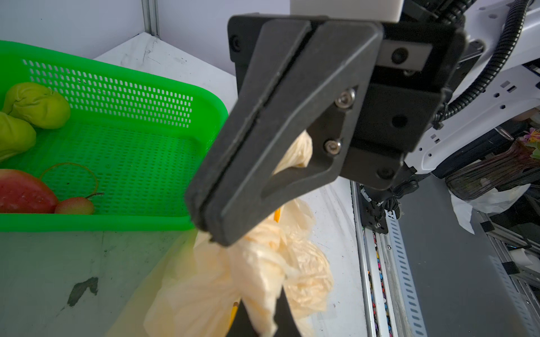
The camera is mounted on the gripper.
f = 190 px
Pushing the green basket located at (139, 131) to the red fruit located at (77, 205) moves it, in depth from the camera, closer
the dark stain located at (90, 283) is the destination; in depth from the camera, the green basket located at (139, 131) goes closer
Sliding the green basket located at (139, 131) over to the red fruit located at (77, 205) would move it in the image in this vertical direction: down.
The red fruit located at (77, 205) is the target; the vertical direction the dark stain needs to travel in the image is up.
